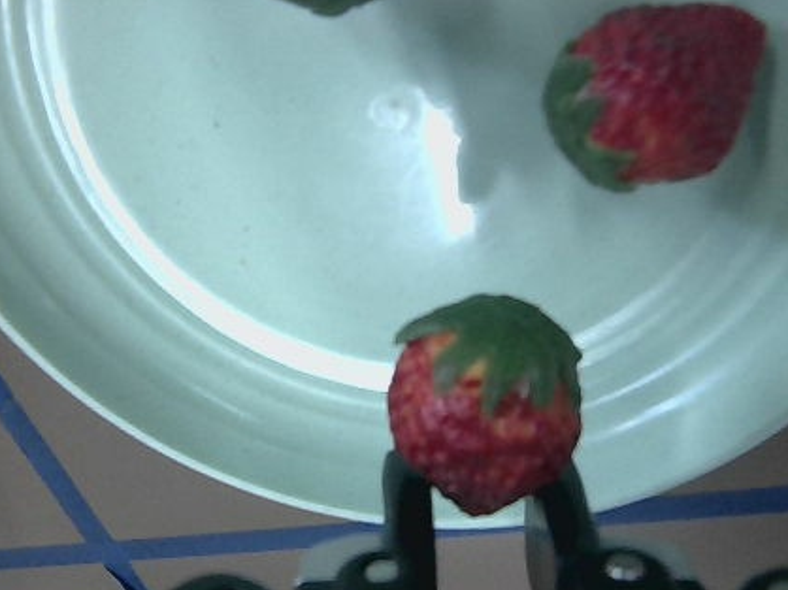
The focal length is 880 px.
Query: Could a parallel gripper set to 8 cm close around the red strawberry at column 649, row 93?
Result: Yes
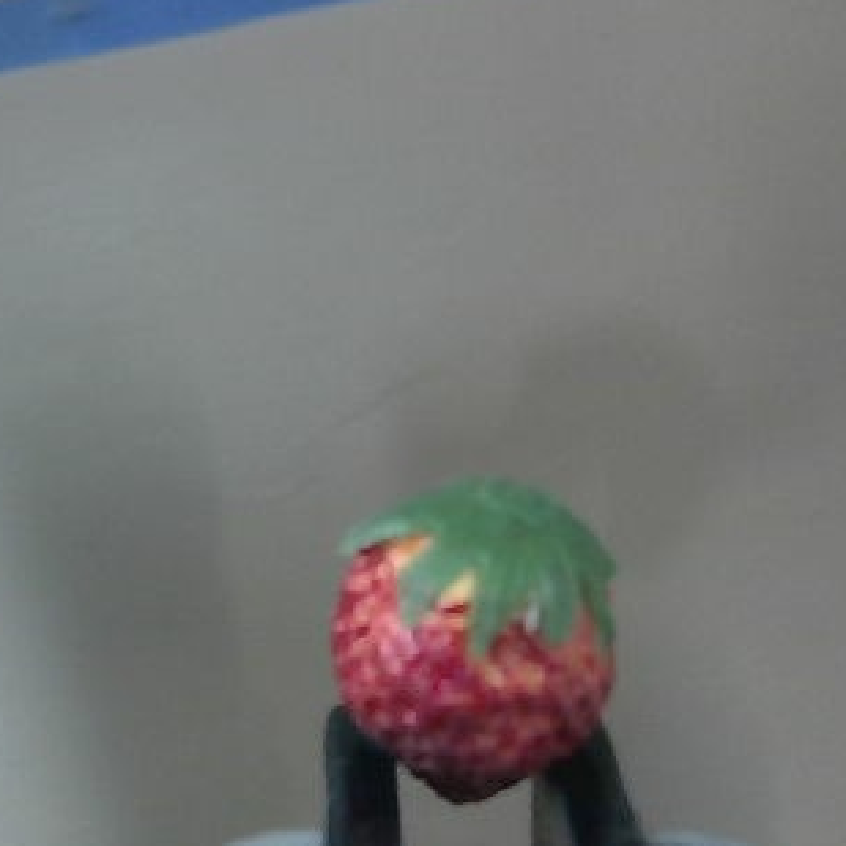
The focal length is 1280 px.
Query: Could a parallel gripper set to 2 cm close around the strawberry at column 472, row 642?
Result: No
